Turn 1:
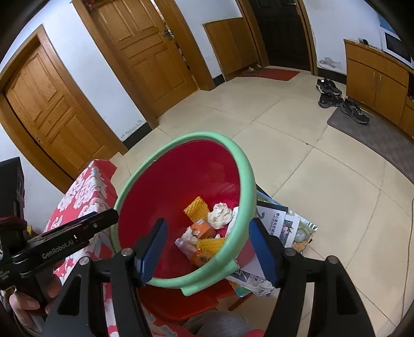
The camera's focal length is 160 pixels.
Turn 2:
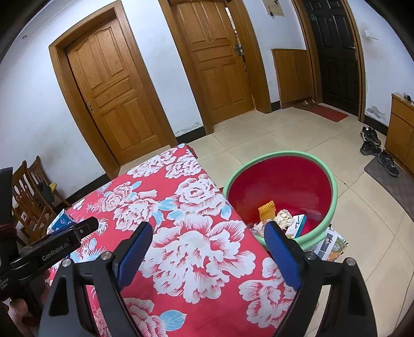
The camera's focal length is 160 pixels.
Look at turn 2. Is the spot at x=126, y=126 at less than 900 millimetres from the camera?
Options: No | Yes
No
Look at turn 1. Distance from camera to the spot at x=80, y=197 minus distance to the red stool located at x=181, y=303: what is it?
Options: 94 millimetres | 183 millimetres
94 millimetres
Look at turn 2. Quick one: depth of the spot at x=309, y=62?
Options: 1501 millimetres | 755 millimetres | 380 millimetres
1501 millimetres
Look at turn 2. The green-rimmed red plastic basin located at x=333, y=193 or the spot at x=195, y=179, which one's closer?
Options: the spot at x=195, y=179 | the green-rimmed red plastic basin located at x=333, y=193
the green-rimmed red plastic basin located at x=333, y=193
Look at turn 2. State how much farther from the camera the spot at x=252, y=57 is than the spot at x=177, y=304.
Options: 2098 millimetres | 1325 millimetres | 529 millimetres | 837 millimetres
1325 millimetres
